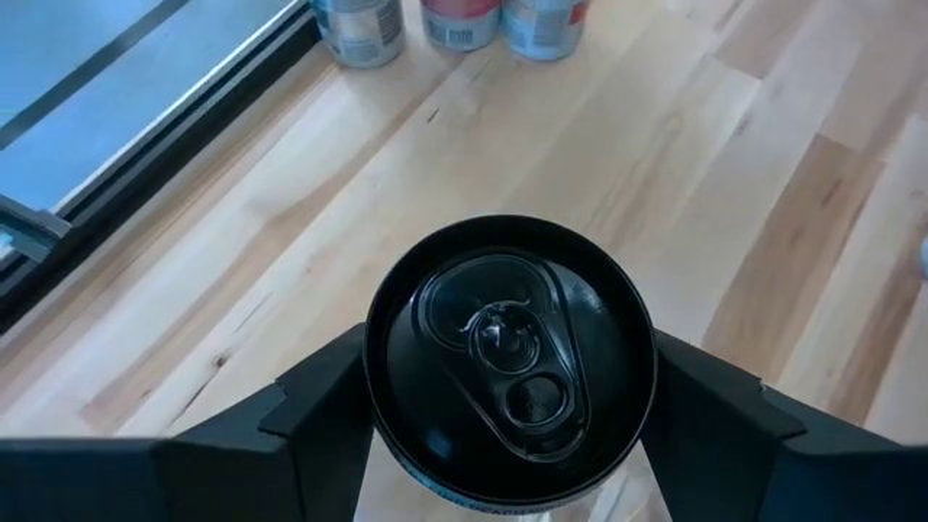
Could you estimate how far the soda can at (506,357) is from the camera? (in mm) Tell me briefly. Roughly 90mm from the viewpoint.
